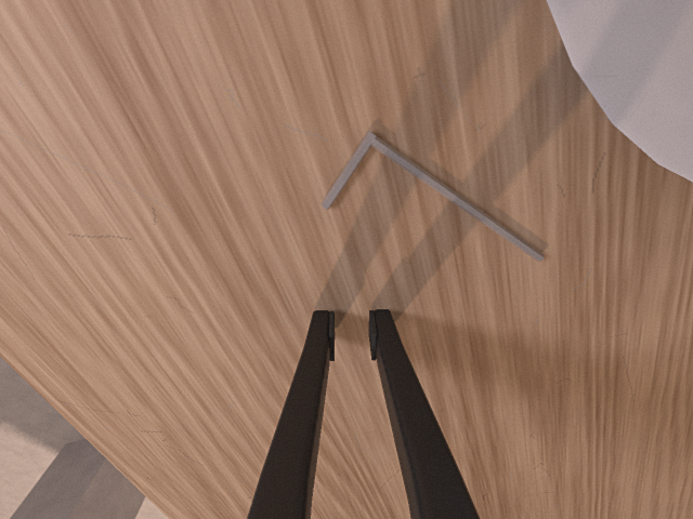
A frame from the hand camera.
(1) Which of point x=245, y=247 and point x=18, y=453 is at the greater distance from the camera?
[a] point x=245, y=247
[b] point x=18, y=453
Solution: [b] point x=18, y=453
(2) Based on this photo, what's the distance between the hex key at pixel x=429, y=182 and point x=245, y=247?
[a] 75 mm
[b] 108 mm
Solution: [a] 75 mm
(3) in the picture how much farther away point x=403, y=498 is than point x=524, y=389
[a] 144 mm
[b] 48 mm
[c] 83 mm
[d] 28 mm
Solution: [b] 48 mm
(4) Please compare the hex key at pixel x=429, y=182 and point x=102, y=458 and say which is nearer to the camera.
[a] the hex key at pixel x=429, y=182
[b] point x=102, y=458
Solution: [a] the hex key at pixel x=429, y=182
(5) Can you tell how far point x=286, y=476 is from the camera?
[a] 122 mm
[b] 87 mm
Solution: [b] 87 mm
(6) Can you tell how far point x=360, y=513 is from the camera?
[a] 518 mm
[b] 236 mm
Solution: [b] 236 mm
